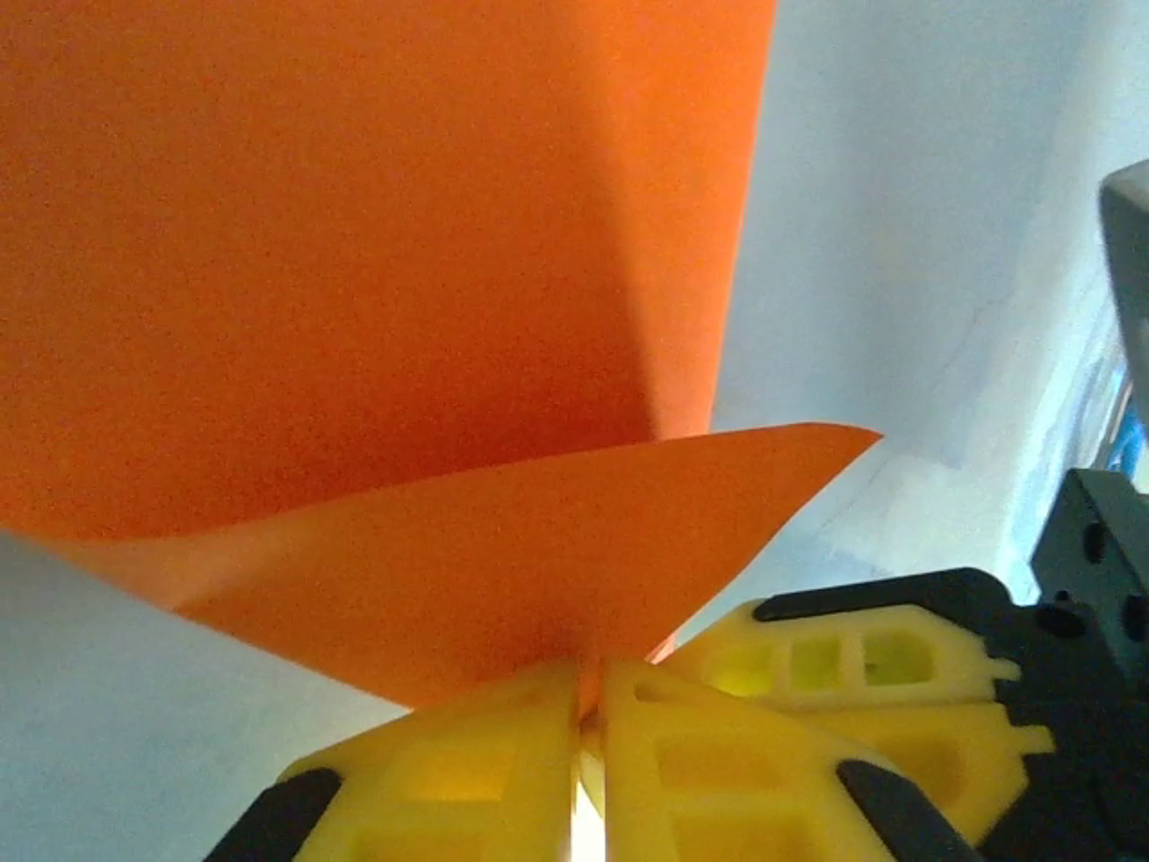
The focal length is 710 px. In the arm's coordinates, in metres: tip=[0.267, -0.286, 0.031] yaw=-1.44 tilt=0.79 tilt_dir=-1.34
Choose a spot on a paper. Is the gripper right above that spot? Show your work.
Paper: pixel (397, 270)
Going straight down, the gripper lands at: (521, 647)
Error right in the image ≈ -0.014 m
Error up in the image ≈ 0.055 m
Image right, in the arm's axes = (cos(yaw), sin(yaw)) = (cos(-1.44), sin(-1.44)) = (0.130, -0.991)
Image up, in the arm's axes = (-sin(yaw), cos(yaw)) = (0.991, 0.130)
Move = error right × image right + error up × image up = -0.014 × (0.130, -0.991) + 0.055 × (0.991, 0.130) = (0.053, 0.021) m
Goal = tip + move = (0.267, -0.286) + (0.053, 0.021) = (0.320, -0.265) m
Distance to move = √(0.053² + 0.021²) = 0.057 m
Lined up (within 0.02 m)? 0.057 ≥ 0.02, so no
